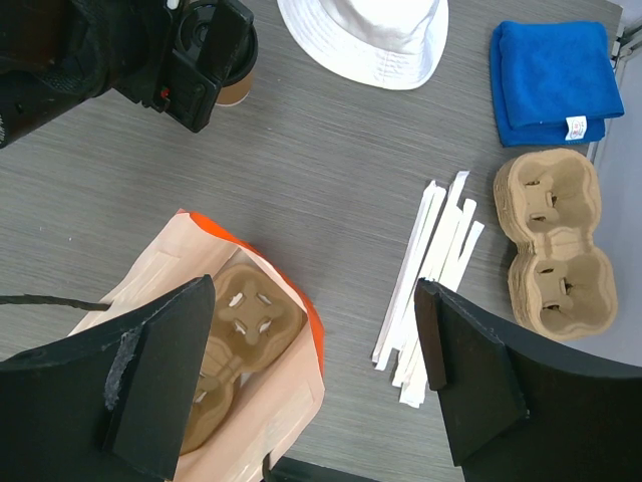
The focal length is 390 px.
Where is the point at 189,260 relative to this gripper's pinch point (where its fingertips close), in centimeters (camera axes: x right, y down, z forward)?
(-7.6, -0.6, 8.1)

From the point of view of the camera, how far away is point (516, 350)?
8.0cm

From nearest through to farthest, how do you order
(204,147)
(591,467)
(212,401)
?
(591,467)
(212,401)
(204,147)

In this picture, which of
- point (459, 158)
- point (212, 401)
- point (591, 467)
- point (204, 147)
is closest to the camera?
point (591, 467)

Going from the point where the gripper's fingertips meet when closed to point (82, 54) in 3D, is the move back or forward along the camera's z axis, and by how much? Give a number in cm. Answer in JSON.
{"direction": "forward", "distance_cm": 4.2}

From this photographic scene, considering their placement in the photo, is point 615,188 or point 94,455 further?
point 615,188

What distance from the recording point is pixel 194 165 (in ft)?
1.552

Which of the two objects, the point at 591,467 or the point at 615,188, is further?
the point at 615,188

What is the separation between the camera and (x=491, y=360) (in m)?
0.088

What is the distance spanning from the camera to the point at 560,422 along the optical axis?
63 millimetres

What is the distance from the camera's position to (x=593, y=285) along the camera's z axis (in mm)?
446

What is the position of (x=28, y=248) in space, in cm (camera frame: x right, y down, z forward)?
(-33.8, 0.9, 44.7)

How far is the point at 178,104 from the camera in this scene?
11.24 inches

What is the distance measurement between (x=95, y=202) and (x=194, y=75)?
0.270 metres

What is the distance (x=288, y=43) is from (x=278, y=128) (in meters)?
0.111

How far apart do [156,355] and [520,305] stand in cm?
44.2

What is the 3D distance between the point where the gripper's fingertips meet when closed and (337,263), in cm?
33.6

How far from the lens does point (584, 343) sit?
48.1 cm

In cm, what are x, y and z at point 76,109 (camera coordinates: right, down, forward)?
(-29.2, -15.5, 46.1)

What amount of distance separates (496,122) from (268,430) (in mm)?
471

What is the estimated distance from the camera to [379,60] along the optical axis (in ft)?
1.570

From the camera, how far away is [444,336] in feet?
0.400

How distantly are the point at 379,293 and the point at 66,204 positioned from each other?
38.6 cm

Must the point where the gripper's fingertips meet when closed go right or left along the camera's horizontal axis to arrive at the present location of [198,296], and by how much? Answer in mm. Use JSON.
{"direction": "left", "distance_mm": 38}

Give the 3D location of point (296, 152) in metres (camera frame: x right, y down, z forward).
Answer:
(-0.032, -0.110, 0.488)

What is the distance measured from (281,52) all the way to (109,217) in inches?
11.44
